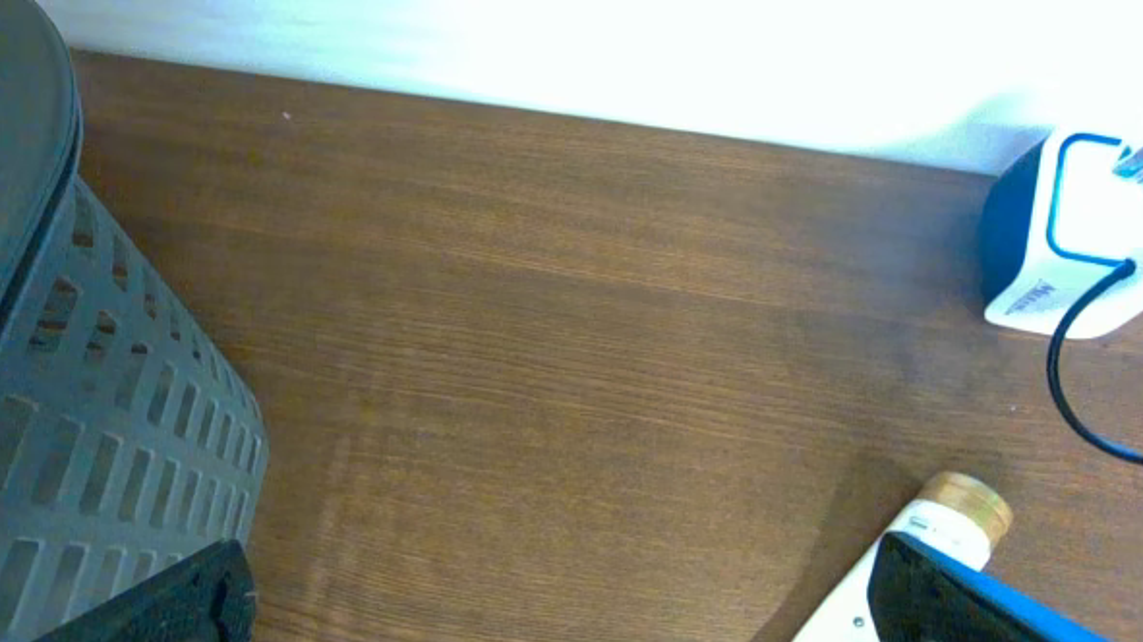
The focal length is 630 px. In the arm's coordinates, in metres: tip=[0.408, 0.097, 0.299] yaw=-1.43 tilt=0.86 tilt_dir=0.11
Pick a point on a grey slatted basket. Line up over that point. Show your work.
Grey slatted basket: at (107, 441)
Spot straight below the gripper: (545, 606)
Gap right in the image ≈ -0.160 m
Gap up in the image ≈ 0.049 m
Image right, in the arm's axes = (cos(yaw), sin(yaw)) = (cos(-1.43), sin(-1.43)) = (0.140, -0.990)
Image up, in the arm's axes = (-sin(yaw), cos(yaw)) = (0.990, 0.140)
Move = gap right · image right + gap up · image up = -0.160 · (0.140, -0.990) + 0.049 · (0.990, 0.140) = (0.026, 0.165) m
New position = tip + move = (0.408, 0.097) + (0.026, 0.165) = (0.434, 0.262) m
Distance to move = √(0.026² + 0.165²) = 0.167 m
Lined up to begin with (within 0.02 m)? 0.167 ≥ 0.02, so no
